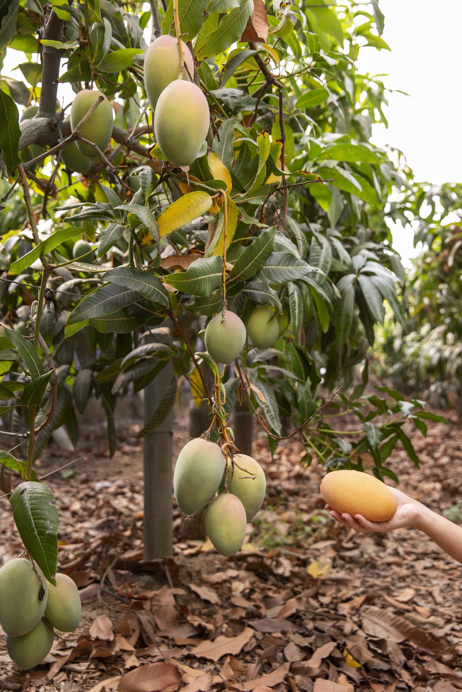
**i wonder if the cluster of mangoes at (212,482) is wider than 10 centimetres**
Yes

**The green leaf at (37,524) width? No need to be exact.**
5 centimetres

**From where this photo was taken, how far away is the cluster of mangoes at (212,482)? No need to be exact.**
101 centimetres

